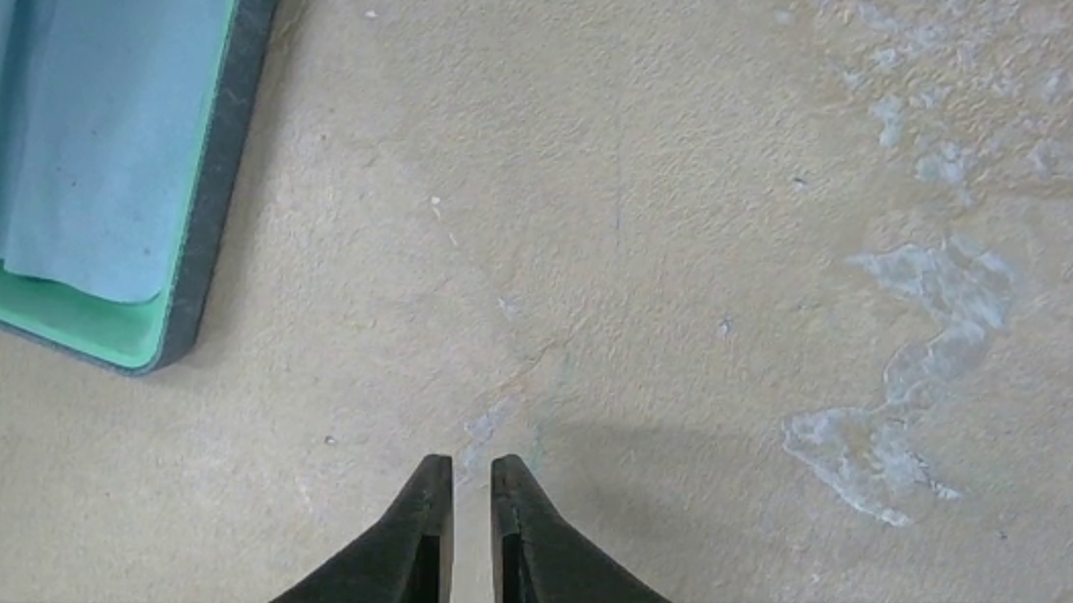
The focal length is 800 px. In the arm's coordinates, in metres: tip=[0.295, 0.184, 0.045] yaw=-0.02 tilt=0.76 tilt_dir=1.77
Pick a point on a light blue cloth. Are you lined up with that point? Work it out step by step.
Light blue cloth: pixel (106, 82)
Going straight down, the gripper lands at: (502, 435)
Gap right in the image ≈ -0.085 m
Gap up in the image ≈ 0.078 m
Image right, in the arm's axes = (cos(yaw), sin(yaw)) = (cos(-0.02), sin(-0.02)) = (1.000, -0.020)
Image up, in the arm's axes = (-sin(yaw), cos(yaw)) = (0.020, 1.000)
Move = gap right × image right + gap up × image up = -0.085 × (1.000, -0.020) + 0.078 × (0.020, 1.000) = (-0.083, 0.080) m
Goal = tip + move = (0.295, 0.184) + (-0.083, 0.080) = (0.212, 0.264) m
Length of the move = √((-0.083)² + 0.080²) = 0.115 m
Lined up (within 0.02 m)? 0.115 ≥ 0.02, so no
